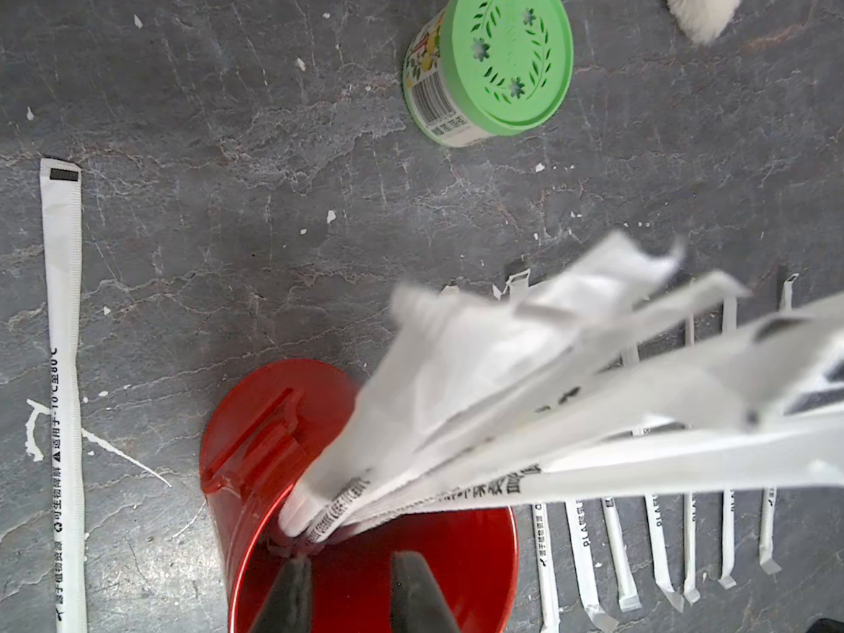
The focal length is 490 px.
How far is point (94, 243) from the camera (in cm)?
20.8
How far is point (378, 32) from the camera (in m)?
0.248
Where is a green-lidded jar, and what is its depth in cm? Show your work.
Position in the image: (491, 57)
Endpoints: (439, 14), (551, 115)
Size in the image = √((551 − 439)² + (115 − 14)²) = 151 px
Physical size ≈ 6.8 cm
Distance = focal length × physical size / size in the image = 490 × 6.8 / 151 = 22.1 cm
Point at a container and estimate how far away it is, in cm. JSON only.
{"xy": [260, 435], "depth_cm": 15.8}
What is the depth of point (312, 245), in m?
0.243
